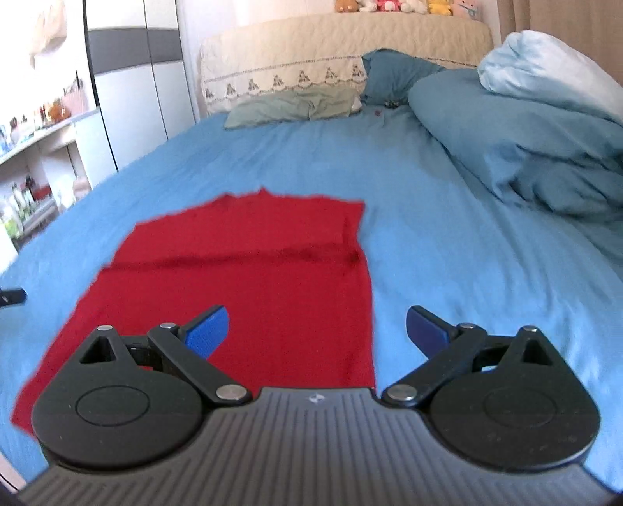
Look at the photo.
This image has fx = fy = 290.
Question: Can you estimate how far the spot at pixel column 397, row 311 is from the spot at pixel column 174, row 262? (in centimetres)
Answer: approximately 32.0 centimetres

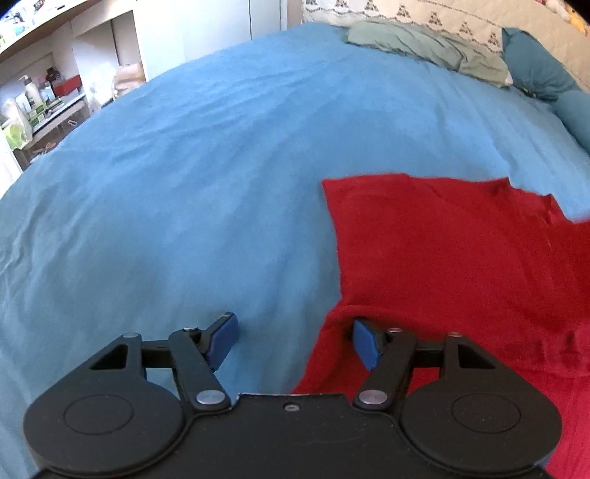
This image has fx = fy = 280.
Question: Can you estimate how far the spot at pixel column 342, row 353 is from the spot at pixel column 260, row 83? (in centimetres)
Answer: approximately 44.1 centimetres

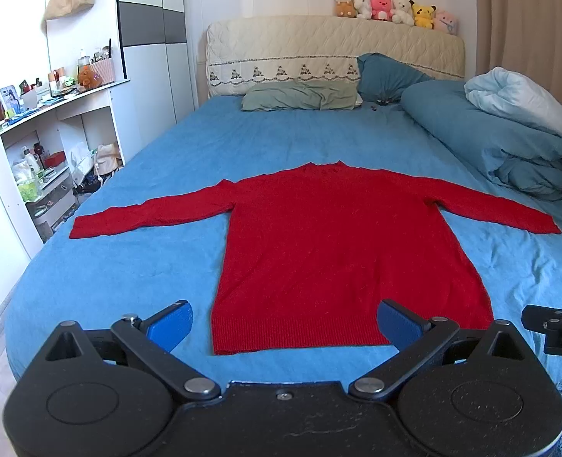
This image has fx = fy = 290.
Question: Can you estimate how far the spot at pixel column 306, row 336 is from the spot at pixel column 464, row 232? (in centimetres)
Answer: approximately 40.9 centimetres

